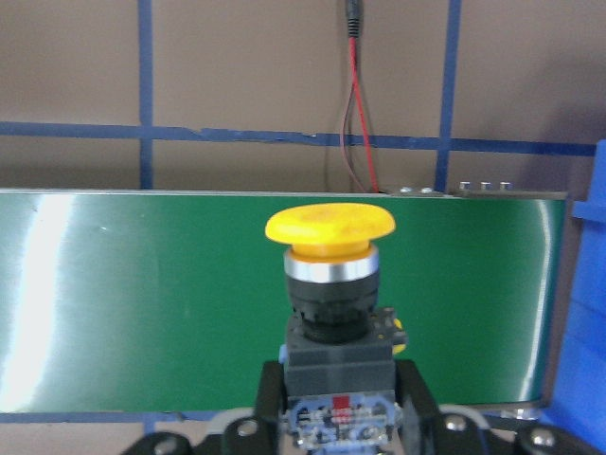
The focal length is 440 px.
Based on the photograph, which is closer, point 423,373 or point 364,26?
point 423,373

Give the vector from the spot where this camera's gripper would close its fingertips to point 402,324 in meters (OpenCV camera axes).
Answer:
(0.056, 0.010, 0.146)

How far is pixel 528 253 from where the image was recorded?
30.3cm

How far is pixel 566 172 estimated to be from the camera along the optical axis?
36.9cm

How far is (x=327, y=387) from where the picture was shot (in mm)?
140

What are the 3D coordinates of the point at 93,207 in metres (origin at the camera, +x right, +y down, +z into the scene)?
(-0.134, -0.013, 0.278)

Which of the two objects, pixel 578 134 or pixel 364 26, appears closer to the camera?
pixel 364 26

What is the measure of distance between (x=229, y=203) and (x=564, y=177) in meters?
0.282

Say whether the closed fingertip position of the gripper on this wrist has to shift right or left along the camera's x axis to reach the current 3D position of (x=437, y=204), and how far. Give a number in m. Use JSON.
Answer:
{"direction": "right", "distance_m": 0.077}

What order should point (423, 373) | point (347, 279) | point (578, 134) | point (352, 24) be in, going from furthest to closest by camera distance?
point (578, 134) > point (352, 24) > point (423, 373) > point (347, 279)

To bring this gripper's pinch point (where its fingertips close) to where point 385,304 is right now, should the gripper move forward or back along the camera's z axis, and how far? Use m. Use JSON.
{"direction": "forward", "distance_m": 0.145}

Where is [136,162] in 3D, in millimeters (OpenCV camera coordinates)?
(-130, -50, 341)

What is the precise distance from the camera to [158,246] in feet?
0.937

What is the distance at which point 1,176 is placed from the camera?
33.5 cm

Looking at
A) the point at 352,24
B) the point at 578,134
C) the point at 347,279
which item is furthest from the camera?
the point at 578,134

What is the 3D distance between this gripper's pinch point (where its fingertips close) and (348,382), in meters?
0.022

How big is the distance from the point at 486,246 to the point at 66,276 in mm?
279

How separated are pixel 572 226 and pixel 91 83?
0.406 meters

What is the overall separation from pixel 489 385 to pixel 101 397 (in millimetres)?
269

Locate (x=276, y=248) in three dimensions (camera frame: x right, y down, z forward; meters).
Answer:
(-0.019, 0.014, 0.293)

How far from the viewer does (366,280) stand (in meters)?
0.142

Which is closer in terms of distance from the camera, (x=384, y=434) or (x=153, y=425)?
(x=384, y=434)

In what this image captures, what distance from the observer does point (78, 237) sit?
281mm

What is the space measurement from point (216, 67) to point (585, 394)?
39.4 cm

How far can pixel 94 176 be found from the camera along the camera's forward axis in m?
0.340

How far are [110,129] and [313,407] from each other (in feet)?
0.919

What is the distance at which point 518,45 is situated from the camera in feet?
1.144
